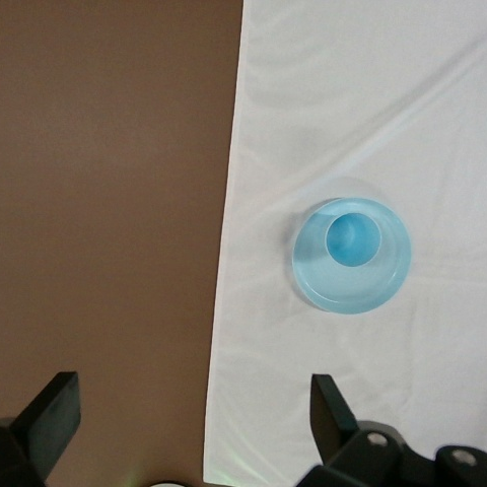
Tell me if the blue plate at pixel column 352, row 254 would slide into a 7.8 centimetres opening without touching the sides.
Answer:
no
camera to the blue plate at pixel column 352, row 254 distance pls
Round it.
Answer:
Somewhere near 59 centimetres.
